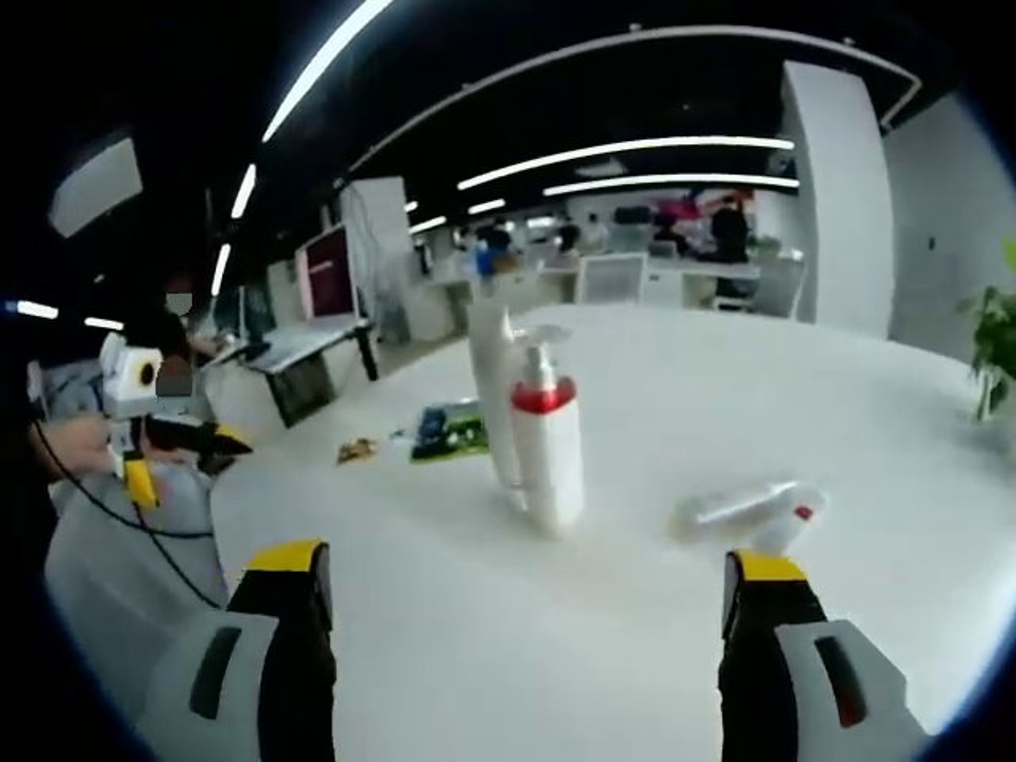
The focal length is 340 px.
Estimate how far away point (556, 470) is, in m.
0.236
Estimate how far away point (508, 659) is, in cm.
16.9
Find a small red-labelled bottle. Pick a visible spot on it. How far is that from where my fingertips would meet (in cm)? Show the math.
Where the fingertips would meet: at (555, 535), depth ≈ 12.8 cm
Small red-labelled bottle: at (545, 397), depth ≈ 21.8 cm
Ahead = object depth - fingertip depth = 21.8 - 12.8 = 9.0 cm
Right of the fingertips ≈ 0.0 cm
Down from the fingertips ≈ -5.5 cm
Distance = √(ahead² + right² + down²) = √(9.0² + 0.0² + (-5.5)²) = 10.5 cm
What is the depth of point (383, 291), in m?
3.942
